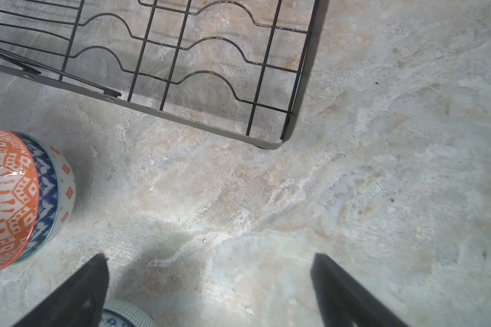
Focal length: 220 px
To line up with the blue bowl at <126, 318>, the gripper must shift left.
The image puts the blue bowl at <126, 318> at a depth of 7.1in.
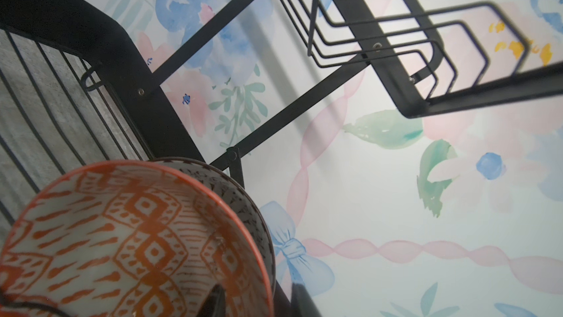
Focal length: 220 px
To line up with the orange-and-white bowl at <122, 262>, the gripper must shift left.
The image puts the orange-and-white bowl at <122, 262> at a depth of 5.3in.
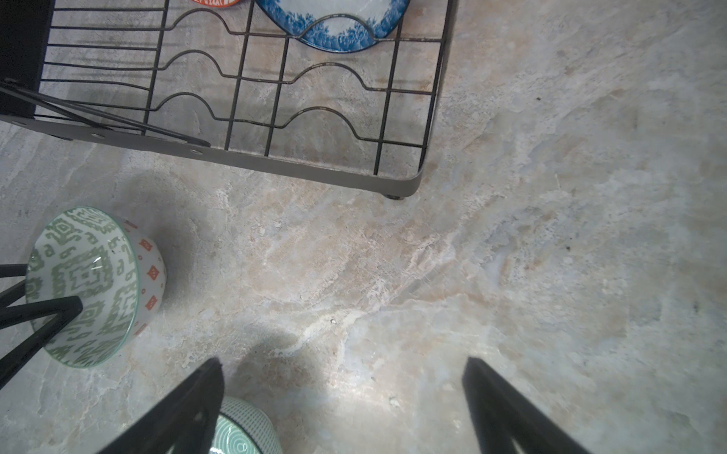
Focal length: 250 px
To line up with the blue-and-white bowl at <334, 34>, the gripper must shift left.
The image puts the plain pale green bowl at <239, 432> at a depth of 6.4in.
